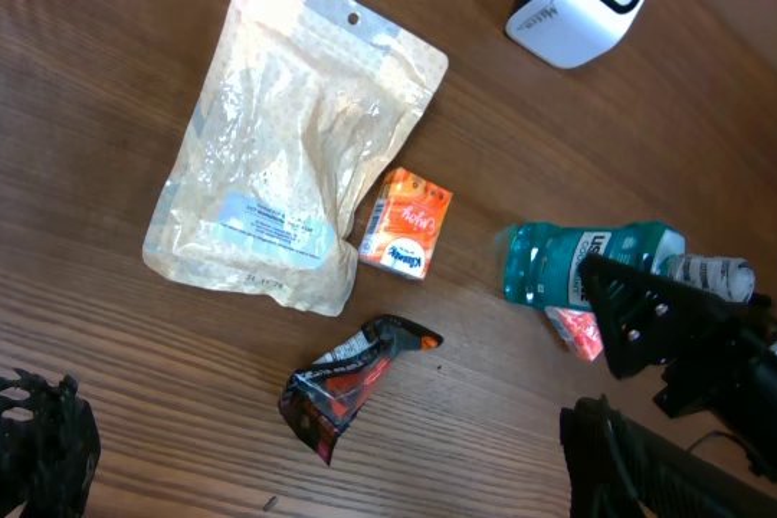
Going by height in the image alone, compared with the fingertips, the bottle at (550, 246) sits higher.
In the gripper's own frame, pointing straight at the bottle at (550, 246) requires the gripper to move down.
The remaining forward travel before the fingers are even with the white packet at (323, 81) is 10.8 inches.
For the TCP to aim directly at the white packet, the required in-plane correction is 0.3 inches left and 1.6 inches up.
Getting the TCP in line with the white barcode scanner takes 7.7 inches right and 3.0 inches up.
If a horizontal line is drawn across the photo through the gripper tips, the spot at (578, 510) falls below it.
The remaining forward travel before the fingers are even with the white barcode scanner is 14.3 inches.
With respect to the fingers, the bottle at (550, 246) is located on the right.
